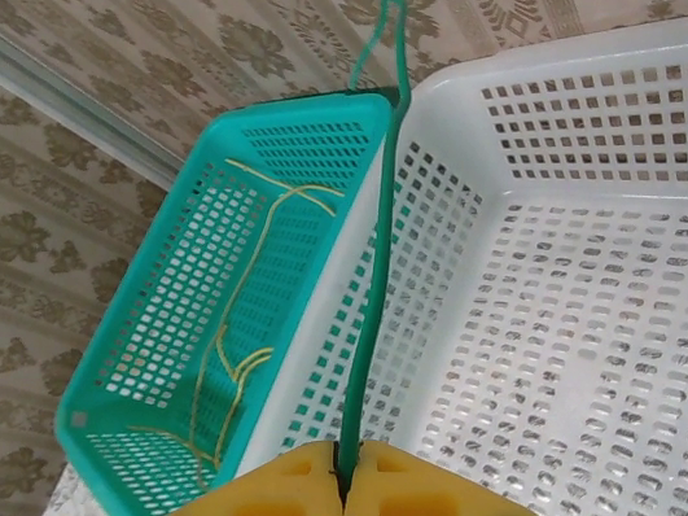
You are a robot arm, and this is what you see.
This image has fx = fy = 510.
How far is the white basket at pixel <591, 288> from me, looking through this camera?
A. 317 mm
B. 41 mm
C. 81 mm
D. 160 mm
Answer: A. 317 mm
From the camera, how far is the surface at <136, 58>?
A. 167 mm
B. 292 mm
C. 511 mm
D. 892 mm
Answer: C. 511 mm
Pick the nearer of the surface at <169, 126> and the surface at <320, 271>.
A. the surface at <320, 271>
B. the surface at <169, 126>
Answer: A. the surface at <320, 271>
Which is the closer of the two, the surface at <219, 329> or the surface at <468, 221>?
A. the surface at <468, 221>
B. the surface at <219, 329>
Answer: A. the surface at <468, 221>
